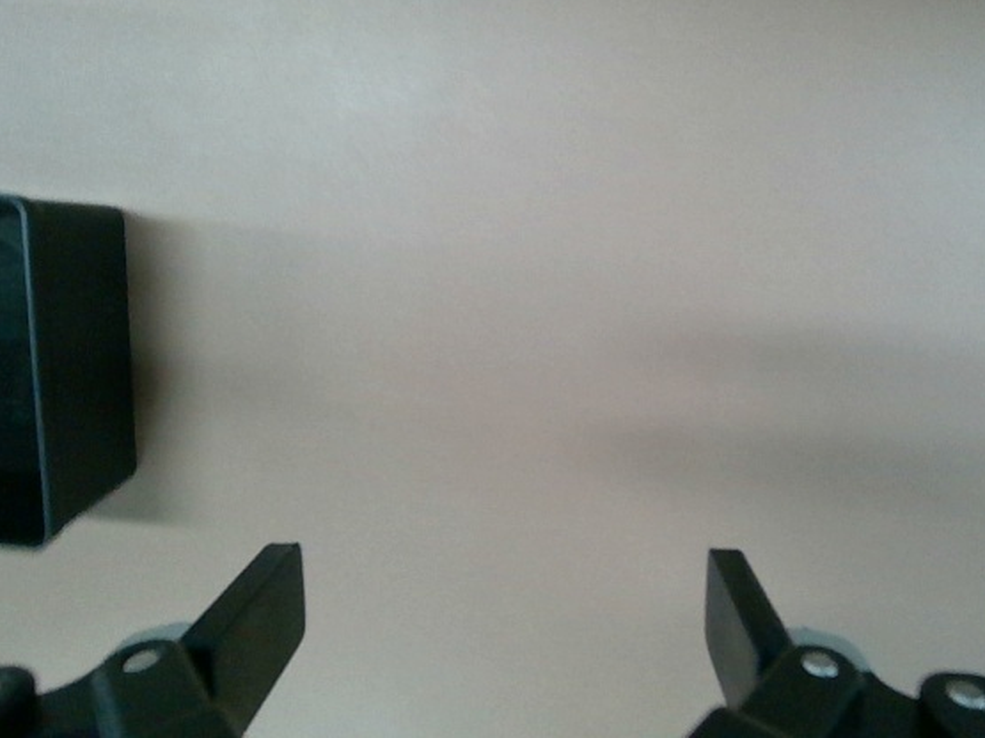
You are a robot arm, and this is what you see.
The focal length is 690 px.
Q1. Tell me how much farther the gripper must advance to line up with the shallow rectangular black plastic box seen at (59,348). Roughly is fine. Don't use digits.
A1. Twelve inches.

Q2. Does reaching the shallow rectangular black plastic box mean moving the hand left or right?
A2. Left.

